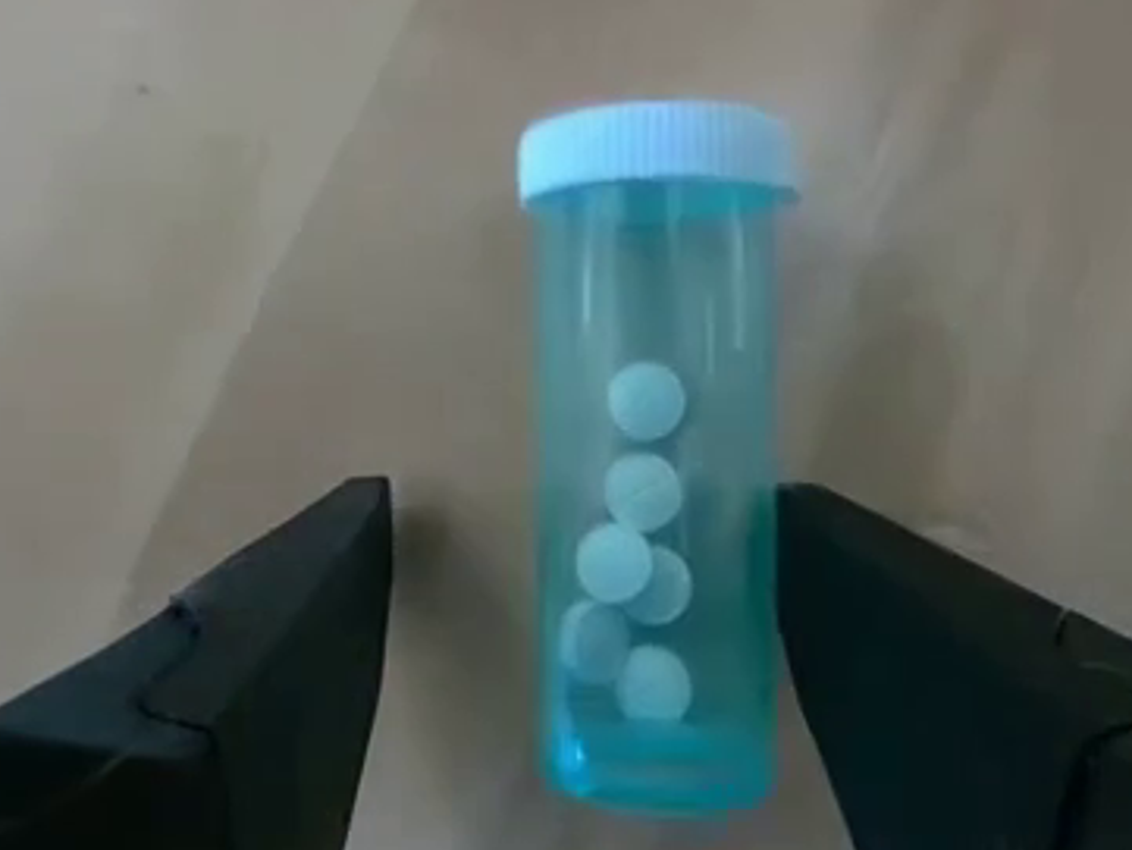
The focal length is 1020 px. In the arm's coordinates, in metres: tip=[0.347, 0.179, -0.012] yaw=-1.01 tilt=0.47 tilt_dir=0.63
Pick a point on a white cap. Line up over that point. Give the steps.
White cap: pixel (631, 139)
Where the gripper would land: (602, 531)
Gap right in the picture ≈ 0.003 m
Gap up in the picture ≈ 0.036 m
Picture right, in the arm's axes = (cos(yaw), sin(yaw)) = (cos(-1.01), sin(-1.01)) = (0.532, -0.847)
Picture up, in the arm's axes = (-sin(yaw), cos(yaw)) = (0.847, 0.532)
Move = gap right * picture right + gap up * picture up = 0.003 * (0.532, -0.847) + 0.036 * (0.847, 0.532) = (0.032, 0.017) m
Goal = tip + move = (0.347, 0.179) + (0.032, 0.017) = (0.379, 0.196) m
Length of the move = sqrt(0.032^2 + 0.017^2) = 0.036 m
Lined up before moving (within 0.02 m)? 0.036 >= 0.02, so no
